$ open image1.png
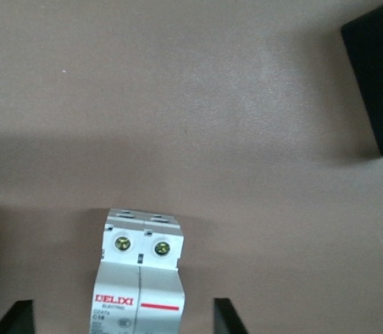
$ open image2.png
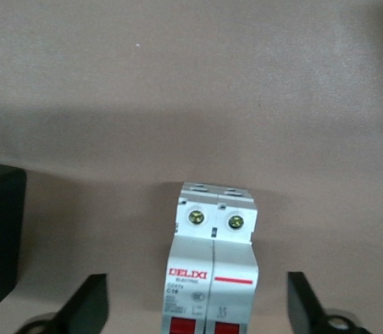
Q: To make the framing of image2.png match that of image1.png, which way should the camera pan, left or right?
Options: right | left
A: right
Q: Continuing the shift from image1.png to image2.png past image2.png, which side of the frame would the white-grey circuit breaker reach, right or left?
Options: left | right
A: right
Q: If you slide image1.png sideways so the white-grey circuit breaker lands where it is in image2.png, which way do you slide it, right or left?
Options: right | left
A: right
